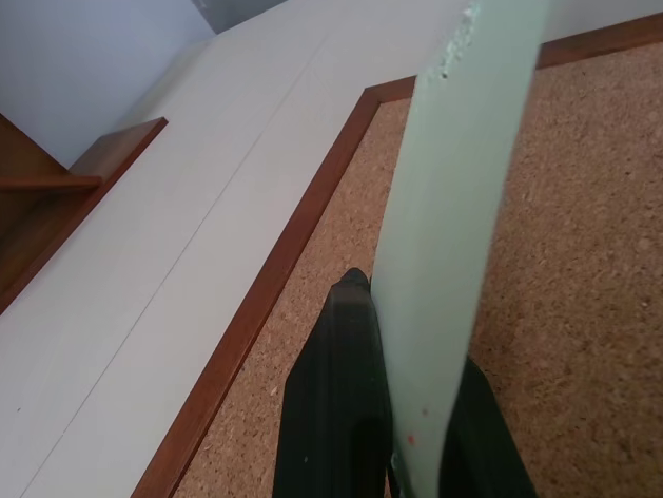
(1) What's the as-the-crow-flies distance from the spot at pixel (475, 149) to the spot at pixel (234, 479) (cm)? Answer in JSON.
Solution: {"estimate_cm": 12.5}
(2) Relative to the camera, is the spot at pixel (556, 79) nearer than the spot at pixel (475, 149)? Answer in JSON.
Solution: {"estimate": false}
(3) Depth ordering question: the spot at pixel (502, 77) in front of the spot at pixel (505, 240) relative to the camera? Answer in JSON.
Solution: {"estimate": true}
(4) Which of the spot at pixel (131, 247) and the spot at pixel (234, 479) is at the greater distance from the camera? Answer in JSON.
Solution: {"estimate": "spot at pixel (131, 247)"}
